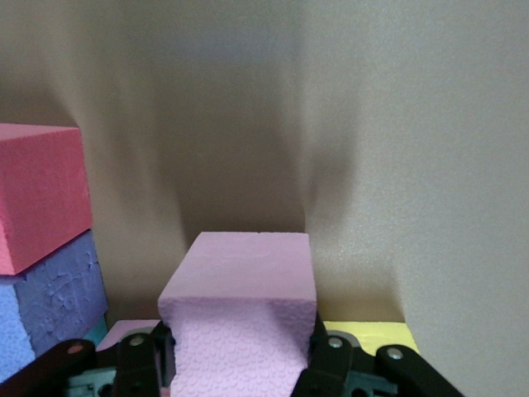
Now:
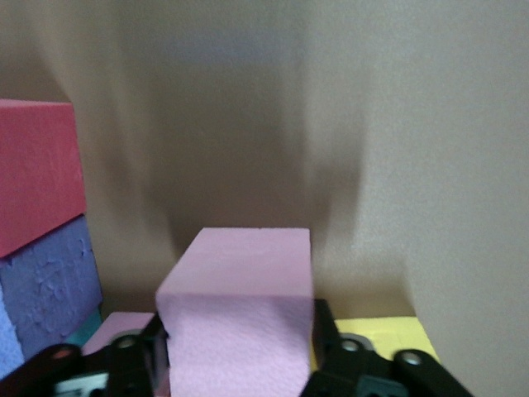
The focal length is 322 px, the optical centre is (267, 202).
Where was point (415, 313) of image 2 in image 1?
[404, 319]
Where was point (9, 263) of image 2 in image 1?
[24, 278]
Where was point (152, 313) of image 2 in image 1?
[156, 320]
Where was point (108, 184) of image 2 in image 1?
[113, 201]
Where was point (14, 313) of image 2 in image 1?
[28, 323]
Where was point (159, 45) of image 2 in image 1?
[160, 74]
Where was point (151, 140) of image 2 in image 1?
[153, 161]
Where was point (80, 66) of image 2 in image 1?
[87, 94]
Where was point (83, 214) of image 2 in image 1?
[90, 229]
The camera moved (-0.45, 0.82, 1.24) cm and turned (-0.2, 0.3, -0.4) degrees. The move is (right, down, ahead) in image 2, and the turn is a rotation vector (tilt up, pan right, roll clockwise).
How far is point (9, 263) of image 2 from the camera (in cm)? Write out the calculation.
Same point in image 1: (24, 278)
Lens distortion: small
Without the rotation = (24, 278) rotated by (0.2, -0.3, 0.4) degrees = (21, 275)
Parallax in x = 21 - 9 = 12 px
Pixels from centre = 21 - 267 = -246 px
Depth = (focal length * move right - pixels from centre * move ahead) / parallax = (322 * (-0.45) - (-246) * 1.24) / 12 = (-144.9 - (-305.04)) / 12 = 160.14 / 12 = 13.3 cm
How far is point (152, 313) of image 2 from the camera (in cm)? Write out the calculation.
Same point in image 1: (156, 320)
Lens distortion: small
Without the rotation = (156, 320) rotated by (0.2, -0.3, 0.4) degrees = (153, 318)
Parallax in y = 318 - 313 = 5 px, too small to triangulate
Depth ~ 20.3 cm
